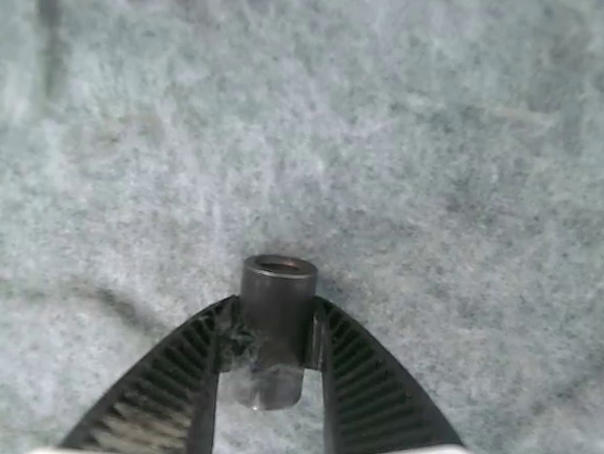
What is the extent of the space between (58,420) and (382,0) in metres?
0.14

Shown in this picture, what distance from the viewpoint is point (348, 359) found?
104 mm

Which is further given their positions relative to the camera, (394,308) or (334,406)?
(394,308)

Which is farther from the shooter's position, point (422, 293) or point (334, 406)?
point (422, 293)

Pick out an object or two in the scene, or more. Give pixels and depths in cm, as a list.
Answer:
- dark sleeve [276, 300]: 11.1 cm

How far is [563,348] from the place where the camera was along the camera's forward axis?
13.5cm

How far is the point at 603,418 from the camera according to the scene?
141mm

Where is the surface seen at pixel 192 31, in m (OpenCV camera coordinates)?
(-0.026, -0.046, 0.112)

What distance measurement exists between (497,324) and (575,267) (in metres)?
0.03

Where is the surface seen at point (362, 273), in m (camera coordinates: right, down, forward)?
(0.016, 0.013, 0.128)

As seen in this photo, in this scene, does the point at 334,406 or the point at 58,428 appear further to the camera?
the point at 58,428

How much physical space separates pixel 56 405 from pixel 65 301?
32 mm

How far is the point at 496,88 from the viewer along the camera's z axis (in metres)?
0.12

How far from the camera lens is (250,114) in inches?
4.62

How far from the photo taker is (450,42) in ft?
0.38

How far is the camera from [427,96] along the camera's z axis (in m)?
0.12

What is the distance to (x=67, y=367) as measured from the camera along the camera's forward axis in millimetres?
132

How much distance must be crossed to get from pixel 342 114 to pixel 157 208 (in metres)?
0.05
